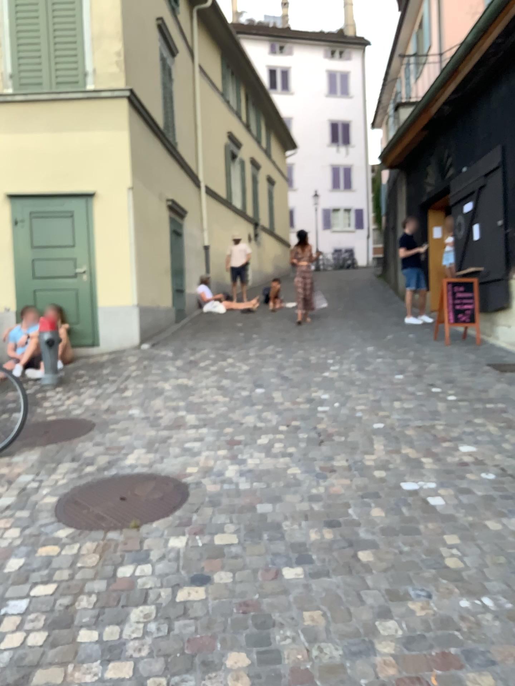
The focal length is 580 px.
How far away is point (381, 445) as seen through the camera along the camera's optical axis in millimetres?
3996

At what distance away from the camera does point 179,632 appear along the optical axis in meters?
2.12

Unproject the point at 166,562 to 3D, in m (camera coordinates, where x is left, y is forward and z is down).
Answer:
(0.40, 2.58, 1.01)

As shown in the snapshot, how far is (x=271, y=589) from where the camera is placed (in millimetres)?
2365

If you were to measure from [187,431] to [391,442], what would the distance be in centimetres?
151

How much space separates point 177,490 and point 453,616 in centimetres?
168

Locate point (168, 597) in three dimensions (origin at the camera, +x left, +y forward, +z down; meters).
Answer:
(0.35, 2.33, 1.05)

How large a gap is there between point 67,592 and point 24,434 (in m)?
2.24

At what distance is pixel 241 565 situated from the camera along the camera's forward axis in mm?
2541

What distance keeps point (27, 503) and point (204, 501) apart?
0.99 metres

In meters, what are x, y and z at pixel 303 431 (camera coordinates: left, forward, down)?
(-0.35, 4.34, 0.72)

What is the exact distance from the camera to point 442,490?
326cm

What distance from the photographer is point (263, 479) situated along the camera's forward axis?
11.3 ft

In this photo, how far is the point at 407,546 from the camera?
2.68m

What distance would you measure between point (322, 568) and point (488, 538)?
2.75ft

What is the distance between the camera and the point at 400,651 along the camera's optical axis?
6.51ft

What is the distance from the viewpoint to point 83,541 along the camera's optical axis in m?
2.80
